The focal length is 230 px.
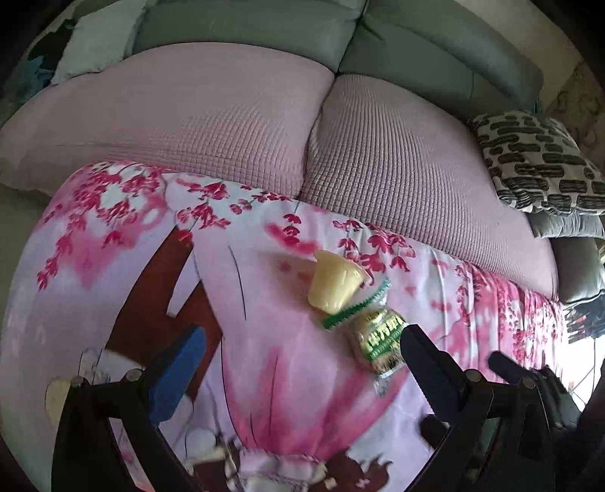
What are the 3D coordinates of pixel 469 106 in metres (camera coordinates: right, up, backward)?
(0.540, 0.493, -0.472)

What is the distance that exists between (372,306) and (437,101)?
2.377ft

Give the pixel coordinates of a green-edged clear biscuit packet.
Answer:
(378, 341)

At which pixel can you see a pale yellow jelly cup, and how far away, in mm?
(337,286), 163 mm

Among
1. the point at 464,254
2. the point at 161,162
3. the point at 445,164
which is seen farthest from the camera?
the point at 445,164

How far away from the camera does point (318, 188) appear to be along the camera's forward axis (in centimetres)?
28.1

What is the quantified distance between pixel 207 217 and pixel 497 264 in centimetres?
40.4

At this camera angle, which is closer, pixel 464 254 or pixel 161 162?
pixel 161 162

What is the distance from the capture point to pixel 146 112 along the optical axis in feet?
0.84

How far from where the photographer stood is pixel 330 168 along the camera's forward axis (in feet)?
0.94

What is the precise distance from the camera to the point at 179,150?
241 mm

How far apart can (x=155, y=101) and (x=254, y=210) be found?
0.31m

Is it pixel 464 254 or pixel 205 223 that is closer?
pixel 205 223

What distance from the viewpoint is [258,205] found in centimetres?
21.0

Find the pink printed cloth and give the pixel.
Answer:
[265,379]

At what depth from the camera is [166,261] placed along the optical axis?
0.532ft

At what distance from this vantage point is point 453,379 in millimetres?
63

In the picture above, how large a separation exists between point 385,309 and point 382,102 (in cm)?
45.3

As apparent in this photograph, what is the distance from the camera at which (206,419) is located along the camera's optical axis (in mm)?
121

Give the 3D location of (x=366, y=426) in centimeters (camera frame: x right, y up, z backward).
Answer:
(5.2, -13.3, -14.6)
